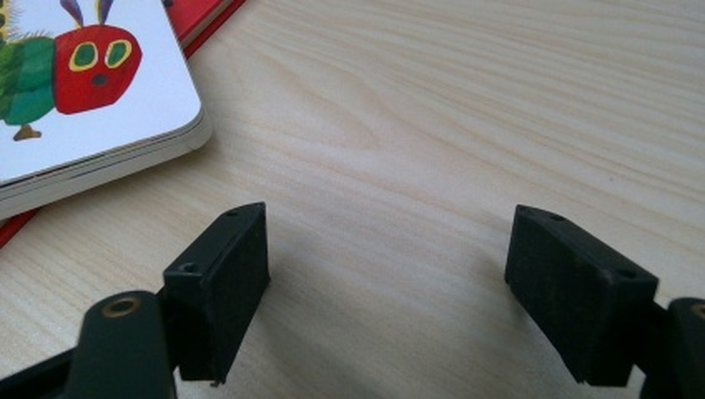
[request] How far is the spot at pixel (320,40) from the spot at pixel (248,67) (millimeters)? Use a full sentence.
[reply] As the crow flies, the spot at pixel (320,40) to the spot at pixel (248,67) is 34 mm.
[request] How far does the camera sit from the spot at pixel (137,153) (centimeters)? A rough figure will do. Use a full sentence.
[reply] The range from the camera to the spot at pixel (137,153) is 11 cm.
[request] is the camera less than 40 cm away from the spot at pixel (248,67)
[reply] yes
